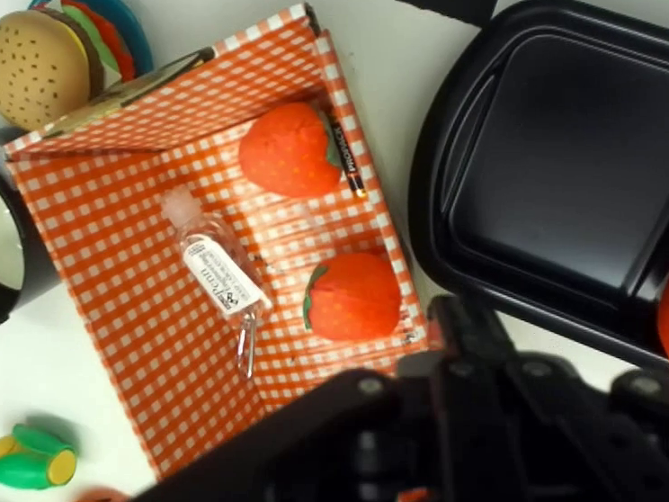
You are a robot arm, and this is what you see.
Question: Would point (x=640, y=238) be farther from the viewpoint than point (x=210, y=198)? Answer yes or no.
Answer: no

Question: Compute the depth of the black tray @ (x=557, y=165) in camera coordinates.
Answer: 33.9 centimetres

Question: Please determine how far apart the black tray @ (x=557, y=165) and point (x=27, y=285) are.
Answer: 30.4 centimetres

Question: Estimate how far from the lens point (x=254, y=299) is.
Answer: 41.1 centimetres

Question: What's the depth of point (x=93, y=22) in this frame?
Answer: 37.5 centimetres

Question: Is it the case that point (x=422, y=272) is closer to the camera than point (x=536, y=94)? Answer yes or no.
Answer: no

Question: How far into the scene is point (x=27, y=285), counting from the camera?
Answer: 38.5 centimetres

